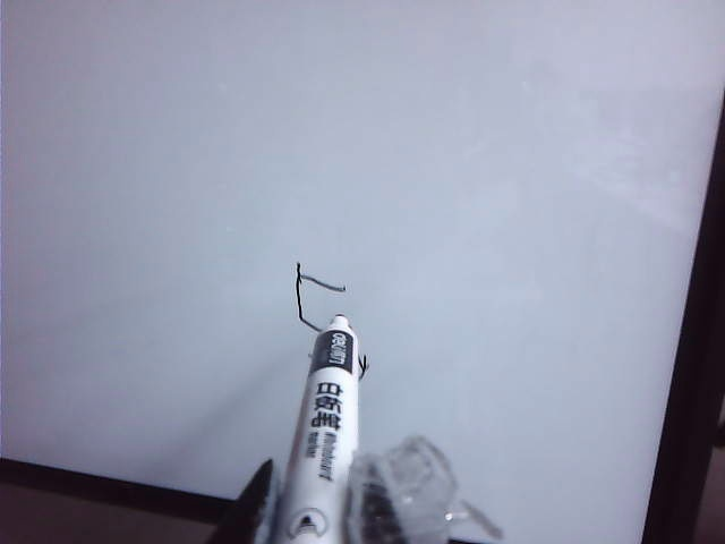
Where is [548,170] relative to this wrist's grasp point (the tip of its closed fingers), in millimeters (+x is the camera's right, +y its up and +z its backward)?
(157, 119, -329)

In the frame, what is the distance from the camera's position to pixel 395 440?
1.786 ft

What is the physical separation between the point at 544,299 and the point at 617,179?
4.60 inches

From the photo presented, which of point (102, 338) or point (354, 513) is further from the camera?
point (102, 338)

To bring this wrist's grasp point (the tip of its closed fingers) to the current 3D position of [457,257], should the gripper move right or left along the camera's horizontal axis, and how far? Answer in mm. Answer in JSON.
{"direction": "right", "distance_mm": 89}

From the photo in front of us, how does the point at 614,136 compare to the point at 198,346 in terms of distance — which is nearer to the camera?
the point at 614,136

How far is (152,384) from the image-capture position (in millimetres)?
605

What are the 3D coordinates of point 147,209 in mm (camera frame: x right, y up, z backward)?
(-227, 63, -532)

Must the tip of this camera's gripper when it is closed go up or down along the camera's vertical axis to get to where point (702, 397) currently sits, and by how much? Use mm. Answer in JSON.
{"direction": "down", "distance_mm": 69}

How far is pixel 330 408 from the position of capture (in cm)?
12.1

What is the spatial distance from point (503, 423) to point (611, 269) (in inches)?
7.15

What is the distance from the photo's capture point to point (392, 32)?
16.60 inches

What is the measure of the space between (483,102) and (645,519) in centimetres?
42.5

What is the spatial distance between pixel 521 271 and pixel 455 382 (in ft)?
0.426

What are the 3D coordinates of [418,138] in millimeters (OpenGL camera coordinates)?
(43, 113, -443)

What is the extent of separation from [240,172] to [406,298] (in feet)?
0.652

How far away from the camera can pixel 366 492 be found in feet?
0.303

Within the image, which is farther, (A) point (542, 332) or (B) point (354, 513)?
(A) point (542, 332)

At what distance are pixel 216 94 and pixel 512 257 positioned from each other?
30.6 cm

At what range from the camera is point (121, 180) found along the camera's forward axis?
529mm

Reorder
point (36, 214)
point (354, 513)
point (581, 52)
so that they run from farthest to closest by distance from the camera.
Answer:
point (36, 214) > point (581, 52) > point (354, 513)

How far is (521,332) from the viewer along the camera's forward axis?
47.4 centimetres

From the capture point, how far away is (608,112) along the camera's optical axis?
40.2cm

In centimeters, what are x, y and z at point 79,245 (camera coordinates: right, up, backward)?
(-31.7, 2.7, -56.8)

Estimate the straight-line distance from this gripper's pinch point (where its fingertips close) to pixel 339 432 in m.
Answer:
0.018

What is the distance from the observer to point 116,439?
0.647 meters

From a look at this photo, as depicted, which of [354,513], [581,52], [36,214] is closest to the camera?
[354,513]
